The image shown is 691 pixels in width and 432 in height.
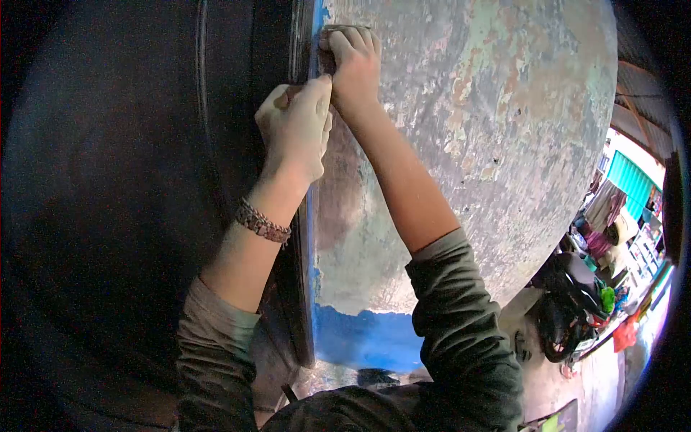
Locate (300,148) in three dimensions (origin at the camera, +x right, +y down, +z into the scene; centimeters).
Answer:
(-3.3, -5.0, 17.8)

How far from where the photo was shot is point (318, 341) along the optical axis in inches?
36.93

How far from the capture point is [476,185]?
334 millimetres

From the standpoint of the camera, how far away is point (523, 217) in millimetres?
333

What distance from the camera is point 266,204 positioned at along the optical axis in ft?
0.576

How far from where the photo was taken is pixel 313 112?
182mm

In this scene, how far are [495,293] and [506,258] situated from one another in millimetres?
142

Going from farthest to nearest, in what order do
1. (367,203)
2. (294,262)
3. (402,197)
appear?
(294,262) → (367,203) → (402,197)

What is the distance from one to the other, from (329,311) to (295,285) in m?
0.254

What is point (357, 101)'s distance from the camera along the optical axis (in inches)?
9.15

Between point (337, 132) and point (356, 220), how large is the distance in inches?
7.06

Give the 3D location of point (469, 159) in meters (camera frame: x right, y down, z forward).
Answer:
(0.211, -0.081, 0.313)

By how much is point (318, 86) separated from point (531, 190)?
40.4 centimetres

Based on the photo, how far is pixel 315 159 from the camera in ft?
0.649

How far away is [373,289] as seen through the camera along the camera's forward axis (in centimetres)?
56.4

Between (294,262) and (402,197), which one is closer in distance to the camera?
(402,197)

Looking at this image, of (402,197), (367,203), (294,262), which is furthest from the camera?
(294,262)

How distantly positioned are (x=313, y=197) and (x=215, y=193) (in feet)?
0.805

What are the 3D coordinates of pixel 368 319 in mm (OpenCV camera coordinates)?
(94, 367, 670)

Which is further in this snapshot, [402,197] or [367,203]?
[367,203]

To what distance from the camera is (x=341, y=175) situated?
0.394 meters

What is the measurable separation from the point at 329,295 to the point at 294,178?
0.529 m
